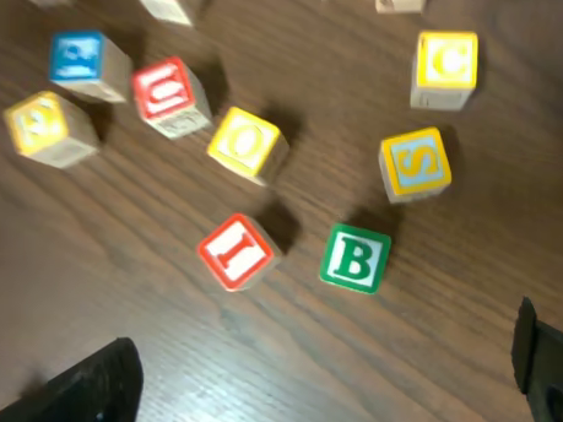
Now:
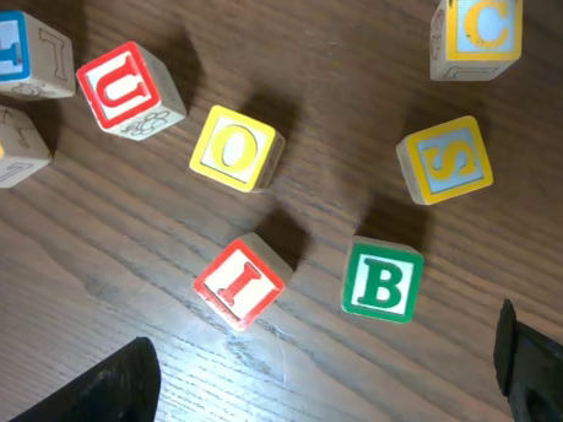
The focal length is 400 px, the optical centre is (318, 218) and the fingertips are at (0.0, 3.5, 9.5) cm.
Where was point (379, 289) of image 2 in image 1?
[351, 263]
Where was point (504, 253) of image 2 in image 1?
[468, 254]
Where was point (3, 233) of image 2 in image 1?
[47, 205]
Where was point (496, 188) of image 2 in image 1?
[461, 197]
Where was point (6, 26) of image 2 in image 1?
[88, 42]
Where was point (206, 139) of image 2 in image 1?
[223, 132]
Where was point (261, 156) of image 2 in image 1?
[266, 149]
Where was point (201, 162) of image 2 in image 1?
[218, 150]
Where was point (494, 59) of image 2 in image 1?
[455, 87]
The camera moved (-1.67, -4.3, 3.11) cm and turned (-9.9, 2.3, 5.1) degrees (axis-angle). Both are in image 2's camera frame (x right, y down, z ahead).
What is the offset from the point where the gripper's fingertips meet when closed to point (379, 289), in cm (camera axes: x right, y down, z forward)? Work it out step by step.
Match in image 1: (351, 263)
Lens distortion: small
Without the rotation = (351, 263) rotated by (9.9, -2.3, -5.1) degrees = (336, 191)
Shift in y = 191 - 289 = -98 px
Pixels from centre = 191 - 218 = -27 px
Depth = (focal length * move down - pixels from centre * move ahead) / shift = (400 * (-4.3) - (-27) * 3.11) / (-98) = (-1720 - (-83.97)) / (-98) = -1636.03 / (-98) = 16.7 cm
Right of the camera = (x - centre x) * depth / focal length = (379 - 318) * 16.7 / 400 = 2.5 cm
Down from the camera = (y - centre y) * depth / focal length = (289 - 218) * 16.7 / 400 = 3.0 cm
Offset = (right, down, depth) - fingertips = (2.5, 3.0, 16.7) - (0.0, 3.5, 9.5) = (2.5, -0.5, 7.2) cm
If I closed now, would that point be between the fingertips? no
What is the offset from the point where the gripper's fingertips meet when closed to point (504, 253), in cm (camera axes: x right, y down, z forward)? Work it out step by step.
Match in image 1: (468, 254)
Lens distortion: small
Without the rotation = (468, 254) rotated by (9.9, -2.3, -5.1) degrees = (450, 172)
Shift in y = 172 - 253 = -81 px
Pixels from centre = 172 - 218 = -46 px
Depth = (focal length * move down - pixels from centre * move ahead) / shift = (400 * (-4.3) - (-46) * 3.11) / (-81) = (-1720 - (-143.06)) / (-81) = -1576.94 / (-81) = 19.5 cm
Right of the camera = (x - centre x) * depth / focal length = (504 - 318) * 19.5 / 400 = 9.1 cm
Down from the camera = (y - centre y) * depth / focal length = (253 - 218) * 19.5 / 400 = 1.7 cm
Offset = (right, down, depth) - fingertips = (9.1, 1.7, 19.5) - (0.0, 3.5, 9.5) = (9.1, -1.8, 10.0) cm
If I closed now, would that point be between the fingertips? no
